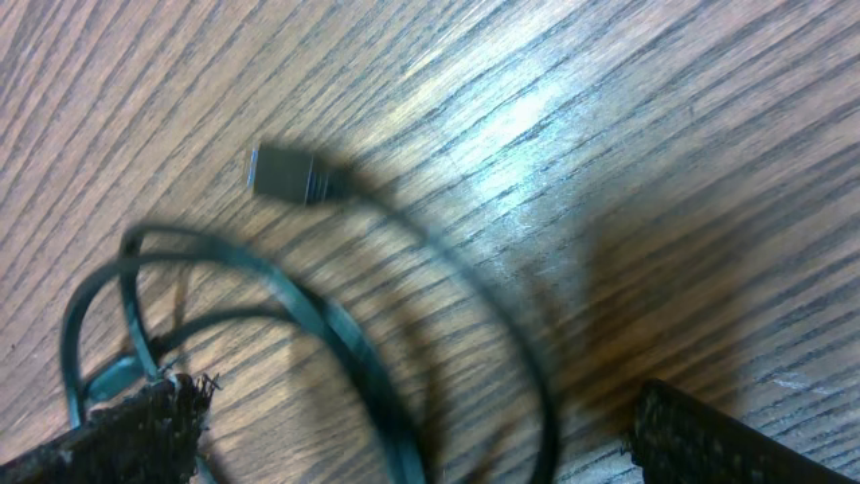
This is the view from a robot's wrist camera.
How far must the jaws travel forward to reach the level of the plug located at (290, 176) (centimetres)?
5.0cm

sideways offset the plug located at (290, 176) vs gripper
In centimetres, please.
left 3.9cm

